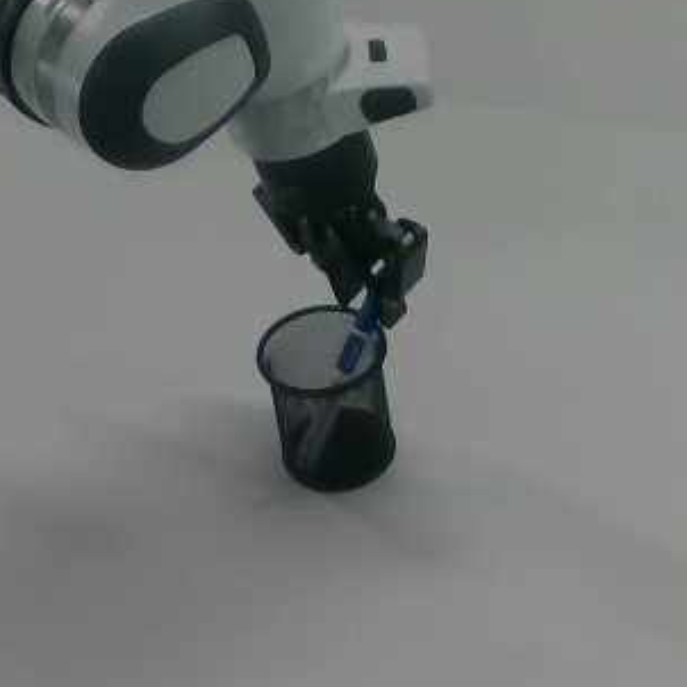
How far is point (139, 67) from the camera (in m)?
0.694
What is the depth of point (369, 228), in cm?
86.0
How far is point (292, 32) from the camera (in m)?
0.760
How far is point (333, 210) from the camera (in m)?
0.846
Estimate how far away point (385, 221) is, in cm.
86.2
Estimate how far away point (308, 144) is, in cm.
80.4
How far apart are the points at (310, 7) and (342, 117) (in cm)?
7.2
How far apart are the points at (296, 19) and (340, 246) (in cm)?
18.8
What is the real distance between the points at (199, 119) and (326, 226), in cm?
17.9
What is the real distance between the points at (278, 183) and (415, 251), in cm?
9.8
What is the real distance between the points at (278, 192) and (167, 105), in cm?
15.6
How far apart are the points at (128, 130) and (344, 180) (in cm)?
17.6
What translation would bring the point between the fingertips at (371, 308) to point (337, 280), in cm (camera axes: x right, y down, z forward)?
-2.4, -1.9, -0.3
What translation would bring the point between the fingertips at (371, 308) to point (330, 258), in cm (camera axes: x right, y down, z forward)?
-2.9, -3.6, -1.4
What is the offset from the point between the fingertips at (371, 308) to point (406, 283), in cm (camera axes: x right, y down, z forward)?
1.9, -2.4, -6.5
